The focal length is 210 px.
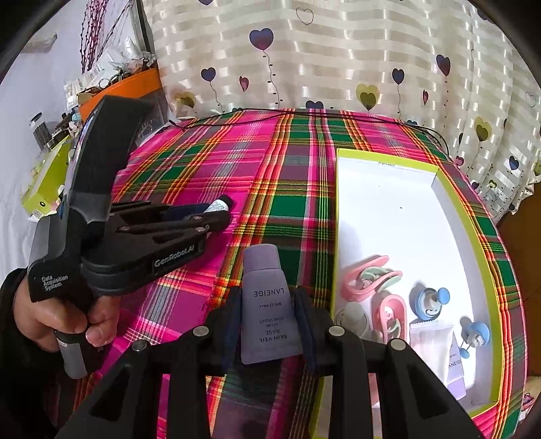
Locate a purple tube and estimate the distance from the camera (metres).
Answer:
(266, 304), 0.111 metres

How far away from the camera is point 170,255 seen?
0.353 ft

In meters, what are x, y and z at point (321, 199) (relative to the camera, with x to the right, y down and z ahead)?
(0.059, -0.043, 0.225)

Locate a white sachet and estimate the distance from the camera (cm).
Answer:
[429, 341], 10.1 cm

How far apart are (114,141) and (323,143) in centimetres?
31.6

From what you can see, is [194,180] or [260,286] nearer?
[260,286]

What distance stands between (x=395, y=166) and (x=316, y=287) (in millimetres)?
192

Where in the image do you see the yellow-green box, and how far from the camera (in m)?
(338, 202), 0.169 m

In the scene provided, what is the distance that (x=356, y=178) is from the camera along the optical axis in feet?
0.783

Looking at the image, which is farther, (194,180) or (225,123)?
(225,123)

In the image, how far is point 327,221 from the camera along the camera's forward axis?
0.203 meters

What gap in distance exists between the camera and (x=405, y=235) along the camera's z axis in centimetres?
17.5

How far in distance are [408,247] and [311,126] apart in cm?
31.3

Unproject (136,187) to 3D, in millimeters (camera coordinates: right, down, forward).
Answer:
(-234, -89, 307)

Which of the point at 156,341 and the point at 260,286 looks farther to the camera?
the point at 156,341

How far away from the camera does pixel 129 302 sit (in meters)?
0.167

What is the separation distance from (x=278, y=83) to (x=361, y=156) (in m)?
0.377

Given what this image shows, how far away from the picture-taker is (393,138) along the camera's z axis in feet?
1.054

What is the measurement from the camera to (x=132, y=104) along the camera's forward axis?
68 millimetres

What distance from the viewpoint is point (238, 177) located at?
27.1 cm
